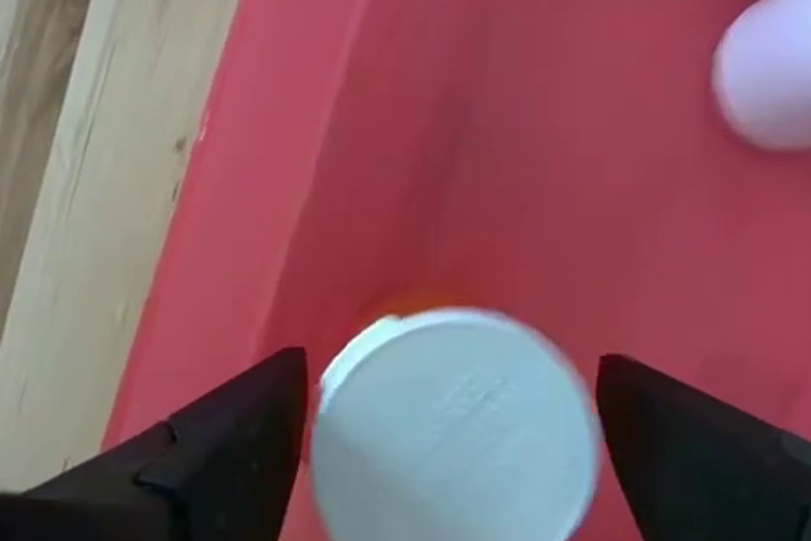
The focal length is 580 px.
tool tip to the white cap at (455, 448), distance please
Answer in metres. I'd put it at 0.020 m.
